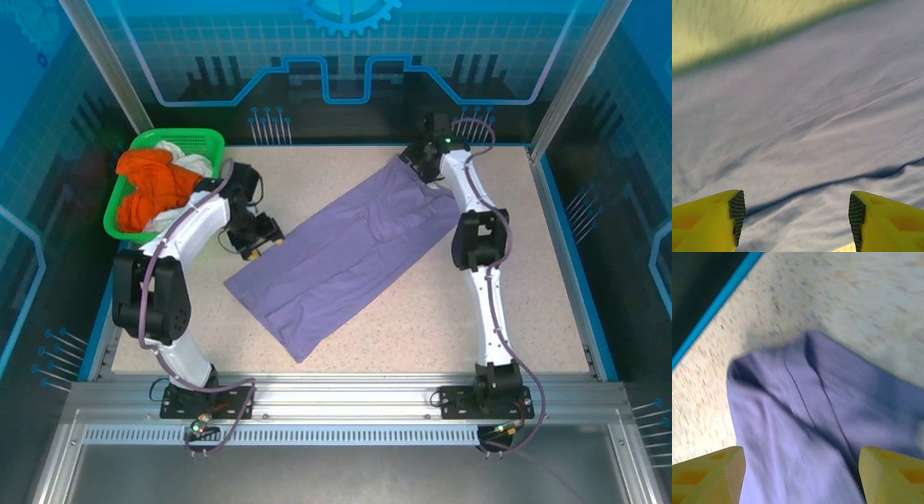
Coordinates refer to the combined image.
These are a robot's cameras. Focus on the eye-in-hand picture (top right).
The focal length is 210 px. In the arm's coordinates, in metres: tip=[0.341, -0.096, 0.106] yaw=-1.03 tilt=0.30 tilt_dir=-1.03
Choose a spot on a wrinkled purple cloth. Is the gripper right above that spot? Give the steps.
Wrinkled purple cloth: at (808, 121)
Going straight down, the gripper lands at: (762, 116)
Error right in the image ~ 0.042 m
Error up in the image ~ -0.010 m
Image right, in the arm's axes = (cos(yaw), sin(yaw)) = (cos(-1.03), sin(-1.03)) = (0.515, -0.857)
Image up, in the arm's axes = (-sin(yaw), cos(yaw)) = (0.857, 0.515)
Move = error right * image right + error up * image up = 0.042 * (0.515, -0.857) + (-0.010) * (0.857, 0.515) = (0.013, -0.041) m
Target = tip + move = (0.341, -0.096) + (0.013, -0.041) = (0.354, -0.137) m
Distance to move = sqrt(0.013**2 + (-0.041)**2) = 0.043 m
Lined up (within 0.02 m)? 0.043 >= 0.02, so no
